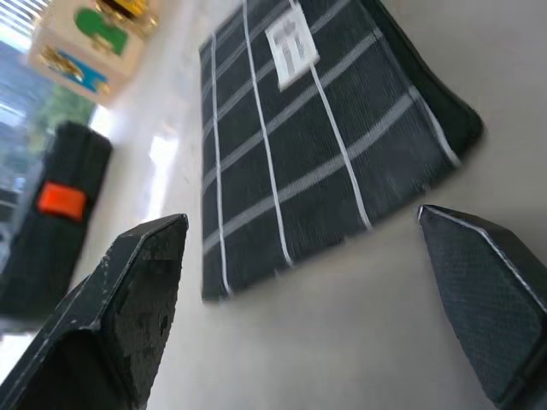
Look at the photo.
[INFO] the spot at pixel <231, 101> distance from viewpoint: 19.4 centimeters.
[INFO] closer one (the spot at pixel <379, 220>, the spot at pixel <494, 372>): The spot at pixel <494, 372>.
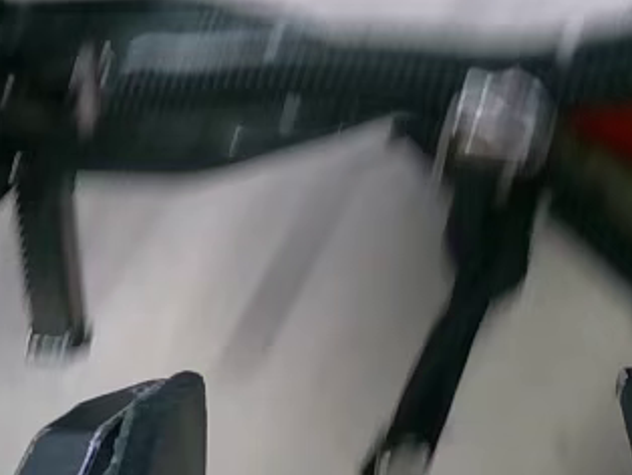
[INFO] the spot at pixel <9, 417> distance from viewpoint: 23.6 centimeters.
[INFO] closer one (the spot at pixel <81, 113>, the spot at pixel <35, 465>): The spot at pixel <35, 465>.
